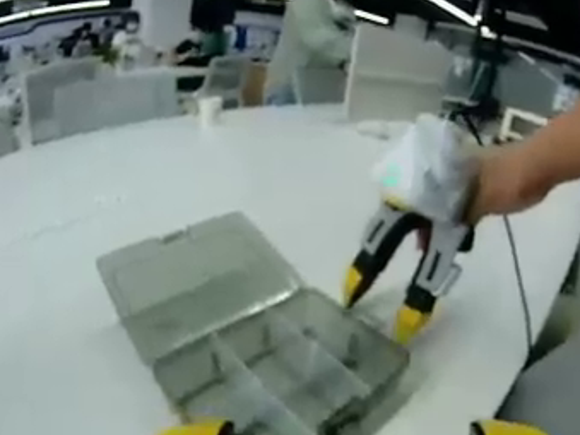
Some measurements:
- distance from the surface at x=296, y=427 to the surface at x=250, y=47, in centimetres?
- 473.0 cm
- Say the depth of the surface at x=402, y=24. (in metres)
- 4.700 m
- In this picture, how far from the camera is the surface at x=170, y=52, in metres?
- 3.188 m
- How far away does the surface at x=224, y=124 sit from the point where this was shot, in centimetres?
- 109.6 cm
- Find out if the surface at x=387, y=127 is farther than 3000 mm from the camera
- Nope
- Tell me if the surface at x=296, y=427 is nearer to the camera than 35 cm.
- Yep
